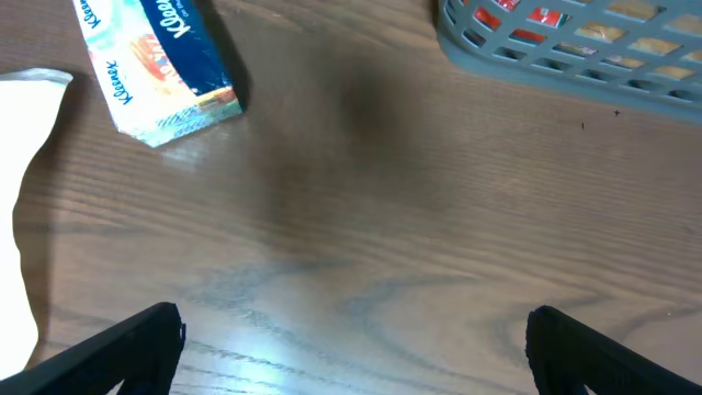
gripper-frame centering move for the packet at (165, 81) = Left: 11.7 centimeters and up: 4.0 centimeters.
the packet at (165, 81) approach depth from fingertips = 15.9 centimeters.
